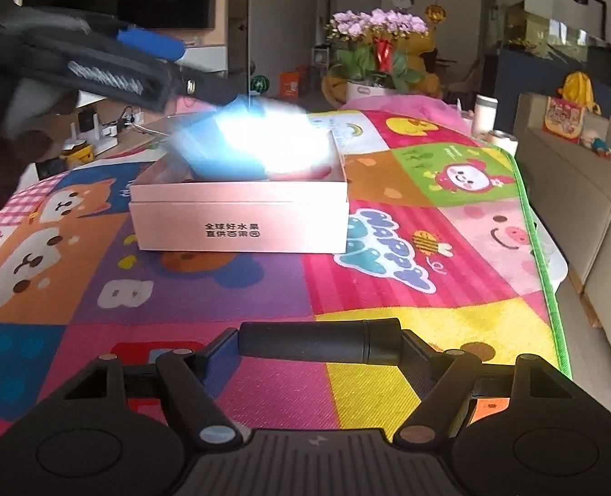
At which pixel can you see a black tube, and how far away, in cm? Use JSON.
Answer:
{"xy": [320, 341], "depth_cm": 12.9}

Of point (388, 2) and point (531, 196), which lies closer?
point (531, 196)

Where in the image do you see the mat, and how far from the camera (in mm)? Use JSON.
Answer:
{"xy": [404, 266], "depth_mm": 306}

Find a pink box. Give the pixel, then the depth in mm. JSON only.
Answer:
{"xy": [240, 221], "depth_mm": 289}

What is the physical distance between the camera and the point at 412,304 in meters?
0.257

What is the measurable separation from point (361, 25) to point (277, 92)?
3.182m

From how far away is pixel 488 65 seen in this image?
1939 millimetres

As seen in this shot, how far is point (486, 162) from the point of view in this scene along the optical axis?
1.735 feet

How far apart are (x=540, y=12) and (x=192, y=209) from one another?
3.950 metres

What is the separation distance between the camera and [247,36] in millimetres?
2432

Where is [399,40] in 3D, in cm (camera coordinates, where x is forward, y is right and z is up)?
(111.9, 35.8, 81.5)

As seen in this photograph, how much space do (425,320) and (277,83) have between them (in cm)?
434.4

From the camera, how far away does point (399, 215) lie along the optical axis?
1.310 feet

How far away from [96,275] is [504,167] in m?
0.622

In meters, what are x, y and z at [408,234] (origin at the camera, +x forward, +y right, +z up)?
(0.364, 0.114, 0.016)

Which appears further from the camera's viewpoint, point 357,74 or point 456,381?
point 357,74

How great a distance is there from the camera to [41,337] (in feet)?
0.674

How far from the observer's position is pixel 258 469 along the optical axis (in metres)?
0.047

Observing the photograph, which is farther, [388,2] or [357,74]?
[388,2]

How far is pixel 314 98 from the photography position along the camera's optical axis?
3922 millimetres
